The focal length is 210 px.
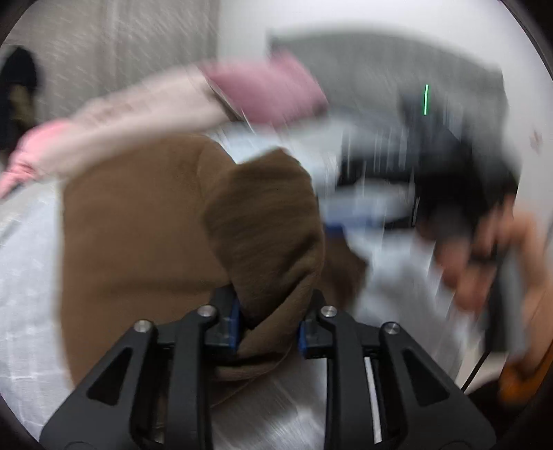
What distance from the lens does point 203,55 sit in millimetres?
1761

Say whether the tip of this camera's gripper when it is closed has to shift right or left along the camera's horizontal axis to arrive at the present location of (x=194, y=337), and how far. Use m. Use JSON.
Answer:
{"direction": "left", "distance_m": 0.026}

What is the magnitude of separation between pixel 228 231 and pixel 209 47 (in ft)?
8.80

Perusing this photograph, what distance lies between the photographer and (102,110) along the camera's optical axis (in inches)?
21.62

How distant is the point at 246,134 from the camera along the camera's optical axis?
67.2 centimetres

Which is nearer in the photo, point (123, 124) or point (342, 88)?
point (123, 124)

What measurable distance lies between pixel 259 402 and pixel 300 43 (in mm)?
1890

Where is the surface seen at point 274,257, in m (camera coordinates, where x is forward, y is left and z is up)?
(0.083, -0.002, -0.014)

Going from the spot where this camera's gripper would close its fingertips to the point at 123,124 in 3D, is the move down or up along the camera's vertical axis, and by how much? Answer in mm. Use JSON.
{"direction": "up", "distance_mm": 351}

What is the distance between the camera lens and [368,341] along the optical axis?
0.07 meters

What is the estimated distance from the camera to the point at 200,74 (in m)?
0.73

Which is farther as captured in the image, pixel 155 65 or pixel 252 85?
pixel 155 65

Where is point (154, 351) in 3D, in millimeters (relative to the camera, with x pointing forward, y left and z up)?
(57, 41, -46)

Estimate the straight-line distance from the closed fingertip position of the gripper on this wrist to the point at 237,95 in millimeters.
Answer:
746

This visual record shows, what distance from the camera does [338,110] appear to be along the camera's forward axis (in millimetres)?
1154

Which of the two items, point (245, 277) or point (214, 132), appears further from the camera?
point (214, 132)

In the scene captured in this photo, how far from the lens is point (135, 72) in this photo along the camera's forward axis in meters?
1.36

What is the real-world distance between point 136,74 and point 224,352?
7.675 ft

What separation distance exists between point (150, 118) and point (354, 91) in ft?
3.70

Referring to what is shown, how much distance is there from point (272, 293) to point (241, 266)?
17mm

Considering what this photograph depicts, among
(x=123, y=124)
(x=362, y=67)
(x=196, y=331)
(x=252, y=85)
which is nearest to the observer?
(x=196, y=331)

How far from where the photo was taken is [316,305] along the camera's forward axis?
3.43 inches

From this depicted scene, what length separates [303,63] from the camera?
4.104 ft

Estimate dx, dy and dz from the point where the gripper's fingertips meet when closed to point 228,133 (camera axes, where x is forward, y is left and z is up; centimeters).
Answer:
(55.1, 13.9, 34.0)

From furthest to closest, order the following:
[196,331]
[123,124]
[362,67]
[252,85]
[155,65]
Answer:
[155,65] → [362,67] → [252,85] → [123,124] → [196,331]

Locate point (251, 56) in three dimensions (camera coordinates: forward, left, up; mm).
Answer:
(1714, 183, 1724)

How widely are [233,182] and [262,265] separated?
35mm
